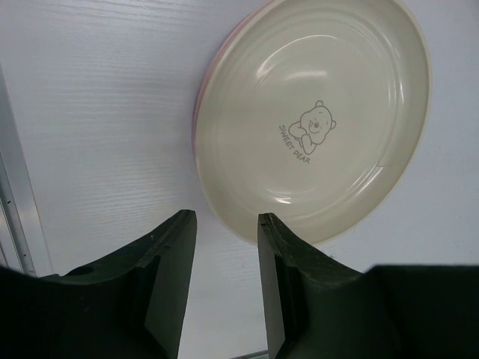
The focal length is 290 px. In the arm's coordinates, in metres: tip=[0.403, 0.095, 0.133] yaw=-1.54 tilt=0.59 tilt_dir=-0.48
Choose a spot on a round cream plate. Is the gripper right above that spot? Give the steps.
Round cream plate: at (315, 96)
Going straight down, the gripper lands at: (200, 175)
Error right in the image ~ 0.098 m
Error up in the image ~ 0.051 m
Image right, in the arm's axes = (cos(yaw), sin(yaw)) = (cos(-1.54), sin(-1.54)) = (0.031, -1.000)
Image up, in the arm's axes = (-sin(yaw), cos(yaw)) = (1.000, 0.031)
Move = error right * image right + error up * image up = 0.098 * (0.031, -1.000) + 0.051 * (1.000, 0.031) = (0.054, -0.096) m
Target = tip + move = (0.403, 0.095) + (0.054, -0.096) = (0.457, -0.001) m
Distance to move = sqrt(0.054**2 + (-0.096)**2) = 0.110 m
Lined up (within 0.02 m)? 0.110 >= 0.02, so no
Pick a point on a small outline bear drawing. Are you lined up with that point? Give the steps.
Small outline bear drawing: at (310, 131)
Going straight down, the gripper lands at: (200, 175)
Error right in the image ~ 0.097 m
Error up in the image ~ 0.023 m
Image right, in the arm's axes = (cos(yaw), sin(yaw)) = (cos(-1.54), sin(-1.54)) = (0.031, -1.000)
Image up, in the arm's axes = (-sin(yaw), cos(yaw)) = (1.000, 0.031)
Move = error right * image right + error up * image up = 0.097 * (0.031, -1.000) + 0.023 * (1.000, 0.031) = (0.026, -0.096) m
Target = tip + move = (0.403, 0.095) + (0.026, -0.096) = (0.429, -0.001) m
Distance to move = sqrt(0.026**2 + (-0.096)**2) = 0.099 m
Lined up (within 0.02 m)? 0.099 >= 0.02, so no
